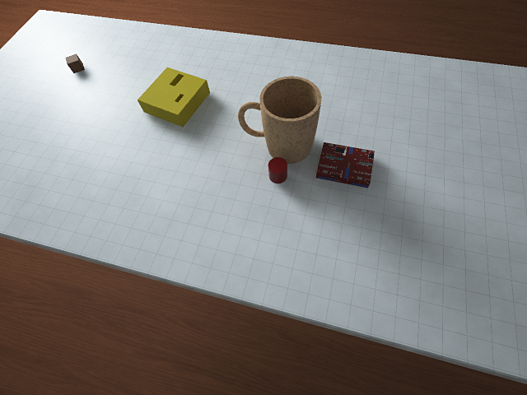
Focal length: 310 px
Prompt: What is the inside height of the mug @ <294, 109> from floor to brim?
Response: 0.107 meters

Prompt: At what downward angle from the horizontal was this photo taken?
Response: 62 deg

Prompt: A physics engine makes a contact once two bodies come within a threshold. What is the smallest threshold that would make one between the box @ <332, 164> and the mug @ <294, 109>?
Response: 0.016 meters

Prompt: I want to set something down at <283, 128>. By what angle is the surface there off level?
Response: 89 deg

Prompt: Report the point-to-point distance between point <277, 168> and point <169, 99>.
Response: 0.247 meters

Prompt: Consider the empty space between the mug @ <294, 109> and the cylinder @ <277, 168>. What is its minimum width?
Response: 0.008 meters

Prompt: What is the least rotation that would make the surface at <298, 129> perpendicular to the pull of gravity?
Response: 89 deg

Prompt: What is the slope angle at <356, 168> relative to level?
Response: 0 deg

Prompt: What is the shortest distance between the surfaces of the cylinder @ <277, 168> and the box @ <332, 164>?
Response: 0.046 meters

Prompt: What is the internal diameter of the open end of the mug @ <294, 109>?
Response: 0.078 meters

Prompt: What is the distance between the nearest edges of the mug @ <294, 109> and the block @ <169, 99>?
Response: 0.120 meters

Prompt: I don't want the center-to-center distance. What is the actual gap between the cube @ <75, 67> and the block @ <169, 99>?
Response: 0.195 meters

